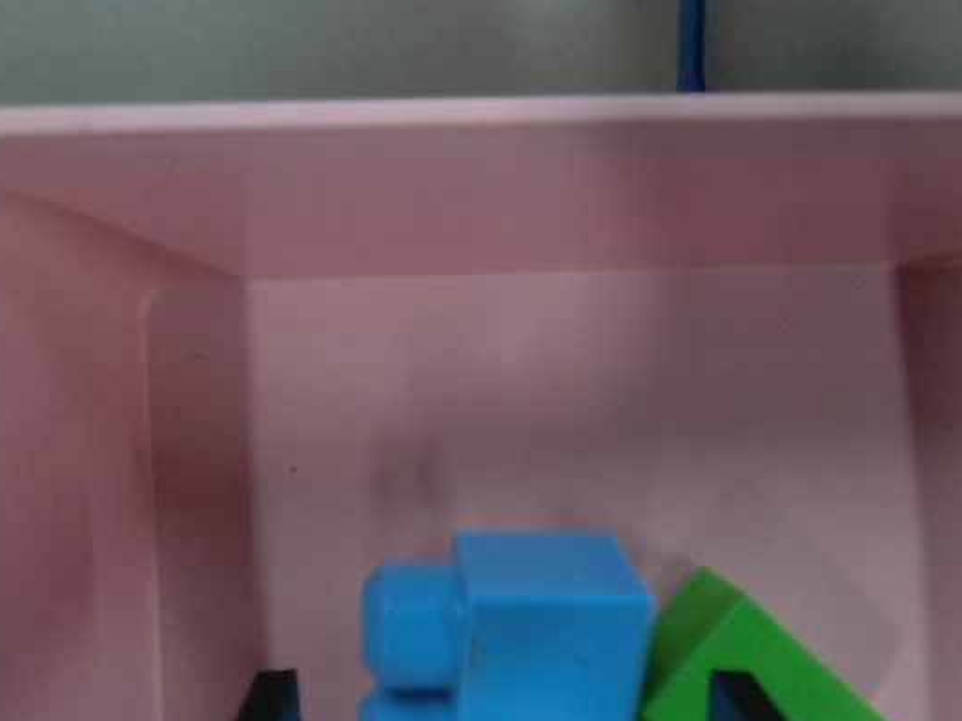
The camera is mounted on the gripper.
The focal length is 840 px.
Query: If tape were laid horizontally from the left edge of the picture, which would it reach only using more tape, the green block at pixel (711, 629) or the blue block at pixel (505, 654)?
Result: the green block
Query: From the wrist camera's view, on which side of the gripper, right or left, could another object sit without sharing the green block at pixel (711, 629)'s side?
Result: left
